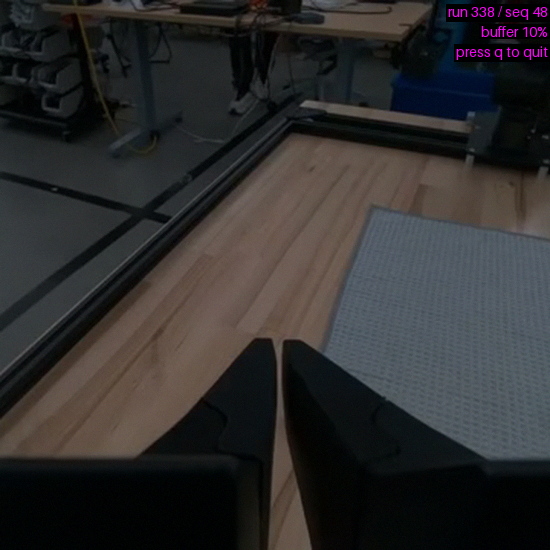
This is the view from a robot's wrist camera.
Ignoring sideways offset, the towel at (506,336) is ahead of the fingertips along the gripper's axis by 335 millimeters.
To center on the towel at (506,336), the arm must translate right.
